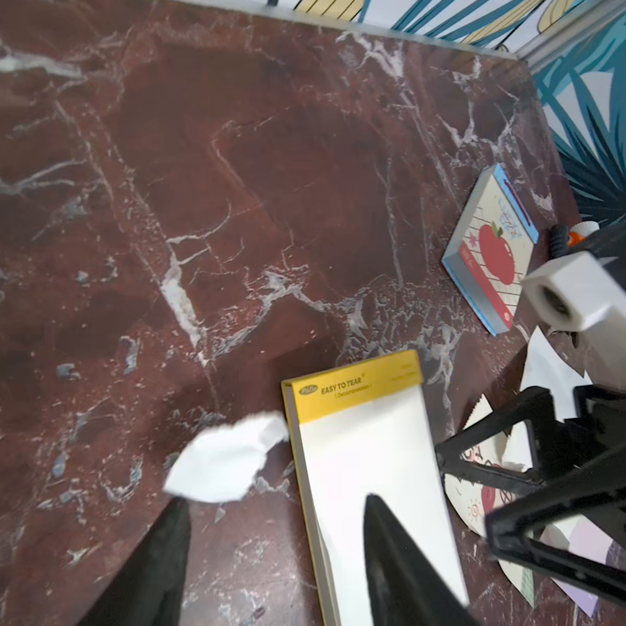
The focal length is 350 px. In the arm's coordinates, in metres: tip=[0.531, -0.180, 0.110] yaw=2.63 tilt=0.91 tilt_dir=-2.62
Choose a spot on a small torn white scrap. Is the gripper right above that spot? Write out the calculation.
Small torn white scrap: pixel (225, 460)
Where the gripper would land: (179, 473)
Gap right in the image ≈ 0.022 m
Gap up in the image ≈ 0.004 m
Image right, in the arm's axes = (cos(yaw), sin(yaw)) = (cos(2.63), sin(2.63)) = (-0.872, 0.490)
Image up, in the arm's axes = (-sin(yaw), cos(yaw)) = (-0.490, -0.872)
Move = gap right · image right + gap up · image up = 0.022 · (-0.872, 0.490) + 0.004 · (-0.490, -0.872) = (-0.021, 0.007) m
Target = tip + move = (0.531, -0.180) + (-0.021, 0.007) = (0.510, -0.173) m
Length of the move = √((-0.021)² + 0.007²) = 0.022 m
Lined up (within 0.02 m)? 0.022 ≥ 0.02, so no
